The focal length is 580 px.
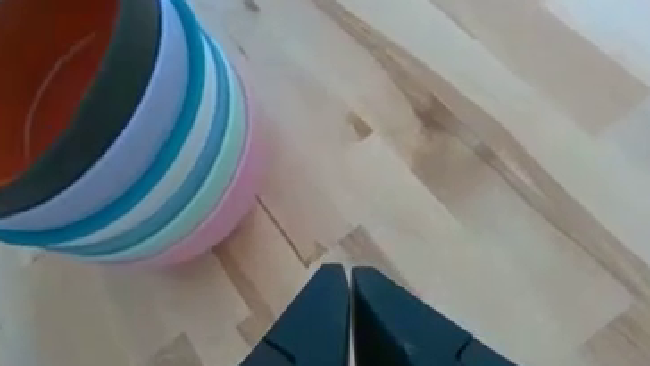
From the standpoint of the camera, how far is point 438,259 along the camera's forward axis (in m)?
0.335

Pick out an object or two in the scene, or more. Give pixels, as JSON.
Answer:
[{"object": "black bowl", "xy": [6, 177]}]

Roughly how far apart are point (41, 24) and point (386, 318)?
0.970ft

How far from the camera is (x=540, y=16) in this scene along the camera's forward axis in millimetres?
369

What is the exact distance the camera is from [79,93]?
1.043ft

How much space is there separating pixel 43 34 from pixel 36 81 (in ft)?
0.086

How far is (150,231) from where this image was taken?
0.919ft

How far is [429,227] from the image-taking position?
34.3 centimetres

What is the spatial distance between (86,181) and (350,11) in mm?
246

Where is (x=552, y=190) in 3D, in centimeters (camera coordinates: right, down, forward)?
(12.7, 0.4, 32.9)

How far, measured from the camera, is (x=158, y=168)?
259 millimetres

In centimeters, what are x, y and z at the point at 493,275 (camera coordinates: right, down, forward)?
(9.2, 5.1, 32.2)

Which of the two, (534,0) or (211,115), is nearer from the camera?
(211,115)

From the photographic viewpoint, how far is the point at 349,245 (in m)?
0.354

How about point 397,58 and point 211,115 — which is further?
point 397,58

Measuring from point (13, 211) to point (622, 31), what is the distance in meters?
0.340

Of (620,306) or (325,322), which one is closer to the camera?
(325,322)

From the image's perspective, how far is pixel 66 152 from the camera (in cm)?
22.5
